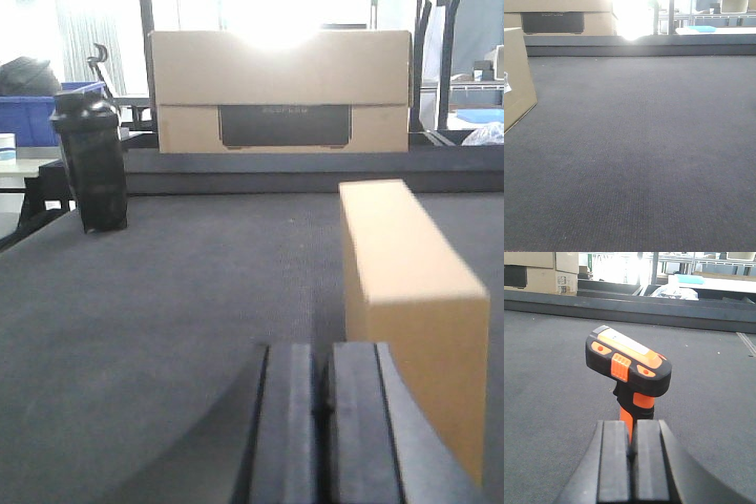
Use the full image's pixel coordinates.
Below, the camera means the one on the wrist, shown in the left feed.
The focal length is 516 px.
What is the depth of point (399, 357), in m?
0.233
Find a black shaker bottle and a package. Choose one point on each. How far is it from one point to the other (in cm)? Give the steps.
Black shaker bottle: at (93, 156), depth ≈ 72.8 cm
Package: at (408, 261), depth ≈ 26.4 cm
Difference in the image plane ≈ 37.2 cm
Depth difference = 72.8 − 26.4 = 46.4 cm
Straight-line distance = √(difference in the image plane² + depth difference²) = √(37.2² + 46.4²) = 59.5 cm
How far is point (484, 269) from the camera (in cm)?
64.1
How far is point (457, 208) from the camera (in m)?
0.896
